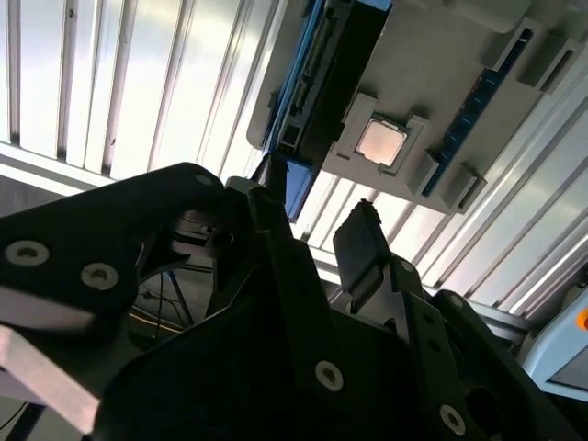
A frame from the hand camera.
How far is pixel (186, 352) from me, looking through this camera (centimetres)? Use a full sentence.
The distance from the camera to pixel (186, 352) is 6.5 centimeters.
What's the distance from my viewpoint to pixel (390, 165) (centimetres)? Use a full sentence.
Pixel (390, 165) has a depth from the camera of 30.8 centimeters.
Is pixel (561, 281) nearer the camera than pixel (275, 254), or is it the reverse? Use a full sentence.
Of pixel (561, 281) and pixel (275, 254), the shallower in depth is pixel (275, 254).
Estimate, in the real 3D scene, the distance from pixel (275, 254) to pixel (186, 352). Give it in centimetres. Use a full sentence.
Pixel (275, 254) and pixel (186, 352) sit about 3.1 centimeters from each other.
How far from the camera would you say pixel (236, 351) is (centimetres)? Use a full sentence.
Looking through the camera, pixel (236, 351) is about 6.9 centimeters away.
Determine the additional camera distance of pixel (400, 229) over pixel (184, 97). Give it in centimetres. Use a full sentence.
The range offset of pixel (400, 229) beyond pixel (184, 97) is 6.3 centimeters.
